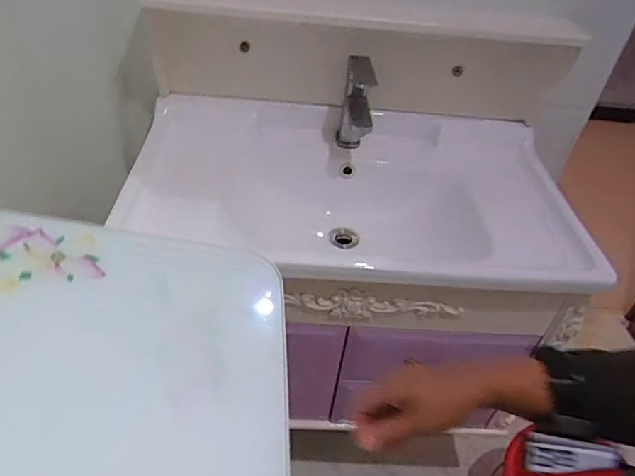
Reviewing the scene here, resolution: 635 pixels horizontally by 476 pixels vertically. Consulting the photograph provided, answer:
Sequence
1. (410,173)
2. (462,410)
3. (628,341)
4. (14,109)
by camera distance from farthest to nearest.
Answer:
1. (628,341)
2. (410,173)
3. (14,109)
4. (462,410)

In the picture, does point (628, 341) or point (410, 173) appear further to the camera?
point (628, 341)

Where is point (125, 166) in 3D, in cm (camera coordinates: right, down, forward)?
(-40.5, -15.1, 103.9)

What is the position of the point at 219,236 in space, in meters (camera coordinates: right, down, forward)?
(-0.172, -0.002, 0.866)

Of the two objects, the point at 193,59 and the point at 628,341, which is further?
the point at 628,341

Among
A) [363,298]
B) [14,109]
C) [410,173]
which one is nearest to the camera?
[363,298]

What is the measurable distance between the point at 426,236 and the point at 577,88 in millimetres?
421

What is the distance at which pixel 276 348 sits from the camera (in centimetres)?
57.6

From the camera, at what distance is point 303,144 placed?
1.017 meters

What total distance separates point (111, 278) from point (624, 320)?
177.3 centimetres

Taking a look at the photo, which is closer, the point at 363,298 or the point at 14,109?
the point at 363,298

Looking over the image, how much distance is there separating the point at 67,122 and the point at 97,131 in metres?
0.056

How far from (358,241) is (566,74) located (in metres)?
0.503

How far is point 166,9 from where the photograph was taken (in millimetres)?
844

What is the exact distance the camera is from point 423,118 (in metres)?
1.046

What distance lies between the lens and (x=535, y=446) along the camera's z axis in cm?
39.0

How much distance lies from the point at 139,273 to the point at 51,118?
0.492 meters

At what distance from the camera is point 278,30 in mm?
881

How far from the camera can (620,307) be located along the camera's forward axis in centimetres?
181.0

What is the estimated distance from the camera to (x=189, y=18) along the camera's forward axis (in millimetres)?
858

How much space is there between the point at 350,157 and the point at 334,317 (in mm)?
360

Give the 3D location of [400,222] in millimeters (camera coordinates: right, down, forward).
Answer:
(169, -32, 1004)

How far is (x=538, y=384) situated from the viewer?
0.409 m
